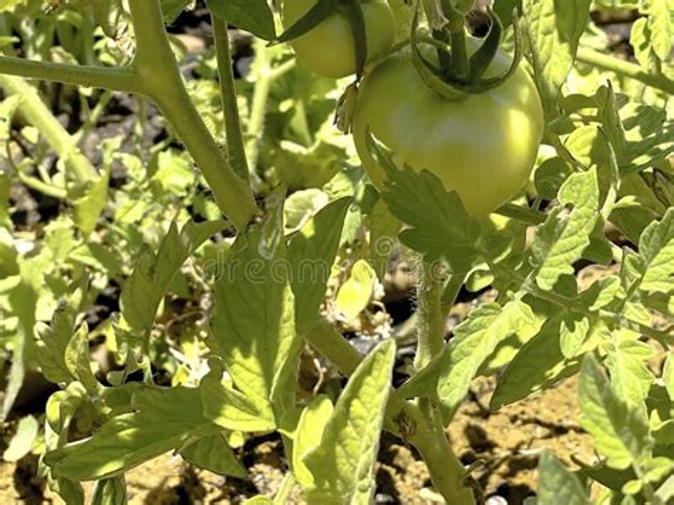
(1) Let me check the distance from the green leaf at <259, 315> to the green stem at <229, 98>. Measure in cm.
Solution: about 10.9 centimeters
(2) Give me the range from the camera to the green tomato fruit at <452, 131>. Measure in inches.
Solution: about 23.4 inches
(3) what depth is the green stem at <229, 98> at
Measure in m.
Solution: about 0.661 meters
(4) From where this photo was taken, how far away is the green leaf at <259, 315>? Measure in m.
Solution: about 0.594 meters
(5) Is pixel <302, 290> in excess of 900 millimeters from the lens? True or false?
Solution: false
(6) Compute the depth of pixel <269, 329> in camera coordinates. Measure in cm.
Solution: about 59.3 centimeters
